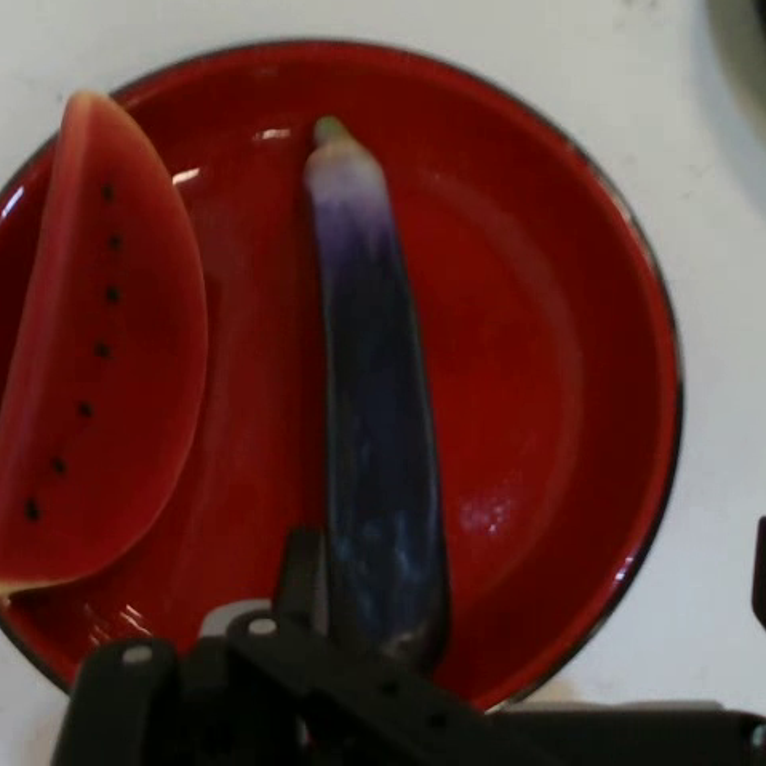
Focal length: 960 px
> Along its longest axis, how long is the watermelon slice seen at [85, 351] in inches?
5.5 inches
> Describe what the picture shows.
A slice of watermelon and a long eggplant lie on a round red plate with a dark rim, on a white surface, with black gripper parts at the bottom edge.
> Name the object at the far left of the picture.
a watermelon slice
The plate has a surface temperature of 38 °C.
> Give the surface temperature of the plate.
38 °C
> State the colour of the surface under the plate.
The surface under the plate is white.
